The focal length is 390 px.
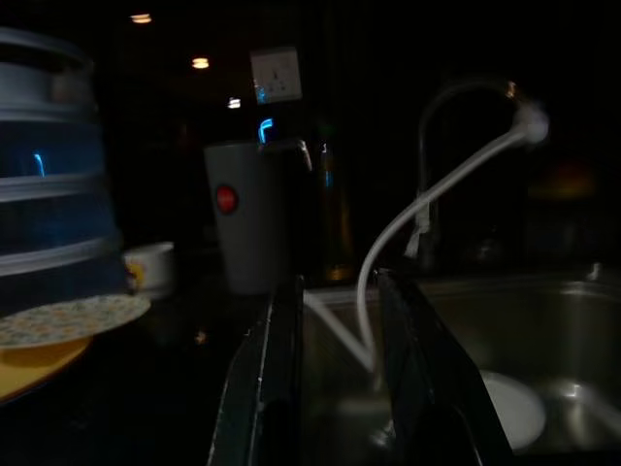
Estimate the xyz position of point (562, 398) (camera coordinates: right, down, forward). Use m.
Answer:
(0.387, 0.266, 0.600)

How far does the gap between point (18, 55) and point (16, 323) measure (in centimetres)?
36.8

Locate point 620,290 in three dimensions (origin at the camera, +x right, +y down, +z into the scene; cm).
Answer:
(45.0, 9.5, 56.9)

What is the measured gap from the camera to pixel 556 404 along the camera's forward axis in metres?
0.599

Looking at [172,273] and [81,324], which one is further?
[172,273]

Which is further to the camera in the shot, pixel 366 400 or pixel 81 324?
pixel 366 400

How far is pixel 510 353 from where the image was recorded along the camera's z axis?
632 millimetres

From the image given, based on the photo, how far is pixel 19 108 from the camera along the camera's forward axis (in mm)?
522

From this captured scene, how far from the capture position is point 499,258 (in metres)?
0.679

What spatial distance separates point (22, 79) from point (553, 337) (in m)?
0.878

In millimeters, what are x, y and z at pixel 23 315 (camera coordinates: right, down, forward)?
(-395, 124, 541)

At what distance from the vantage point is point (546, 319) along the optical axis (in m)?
0.614

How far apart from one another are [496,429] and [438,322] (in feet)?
0.076

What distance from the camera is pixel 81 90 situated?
63.5cm

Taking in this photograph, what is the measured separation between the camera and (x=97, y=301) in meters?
0.591

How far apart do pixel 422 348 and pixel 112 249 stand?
2.145 ft

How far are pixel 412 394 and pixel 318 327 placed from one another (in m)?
0.563

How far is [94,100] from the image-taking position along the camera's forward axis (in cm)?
66.2

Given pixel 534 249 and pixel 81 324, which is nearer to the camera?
pixel 81 324

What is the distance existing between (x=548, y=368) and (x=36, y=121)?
0.842m

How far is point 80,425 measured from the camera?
328mm
